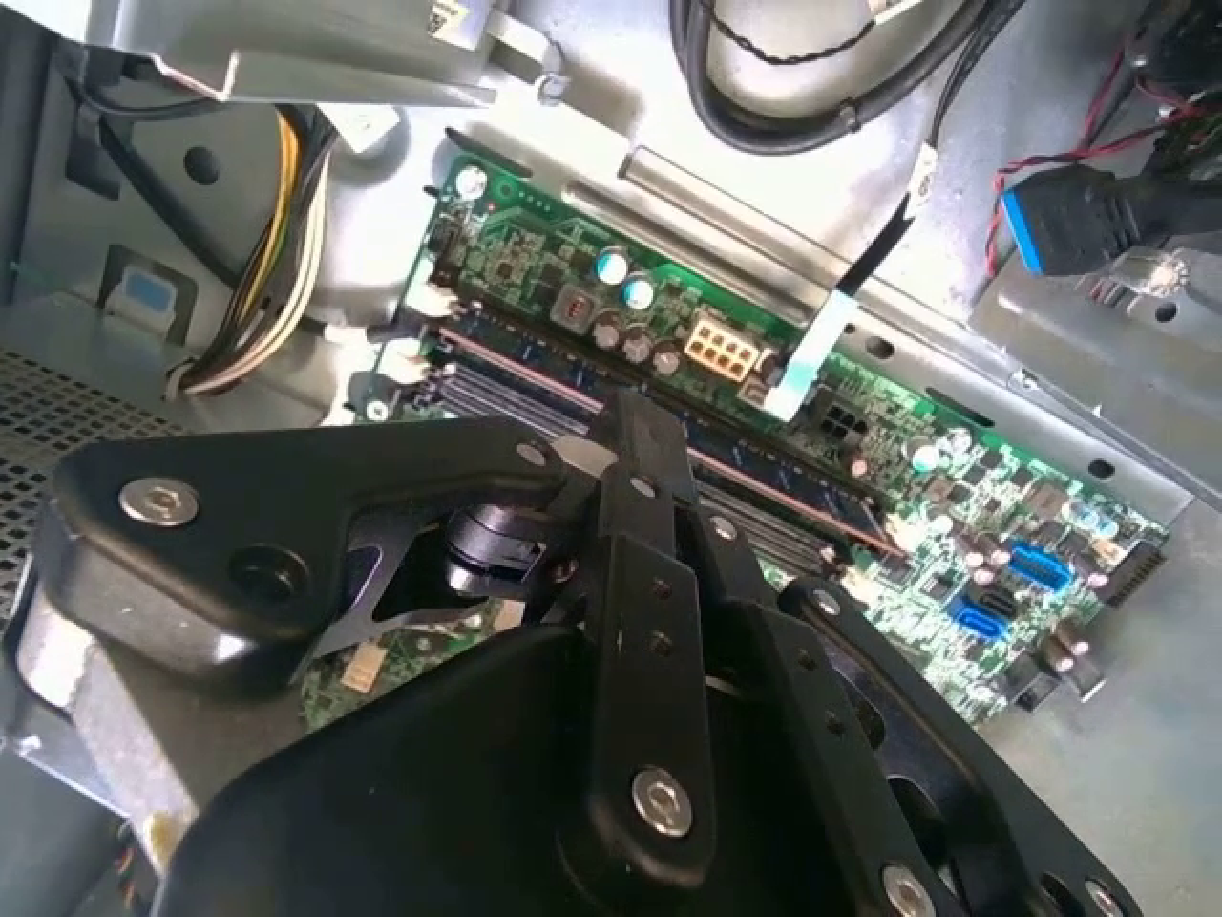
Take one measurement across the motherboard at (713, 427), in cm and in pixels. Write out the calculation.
Physical size ≈ 24.4 cm
Opposite edges: (414, 266), (1083, 626)
Size in pixels = sqrt((1083 - 414)^2 + (626 - 266)^2) = 760 px
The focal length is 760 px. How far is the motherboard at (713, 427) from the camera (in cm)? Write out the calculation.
Depth = focal length * physical size / size in pixels = 760 * 24.4 / 760 = 24.4 cm
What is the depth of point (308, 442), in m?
0.088
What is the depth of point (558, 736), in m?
0.074
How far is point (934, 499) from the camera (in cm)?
23.2
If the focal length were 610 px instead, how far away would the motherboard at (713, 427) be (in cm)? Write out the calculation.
Depth = focal length * physical size / size in pixels = 610 * 24.4 / 760 = 19.6 cm
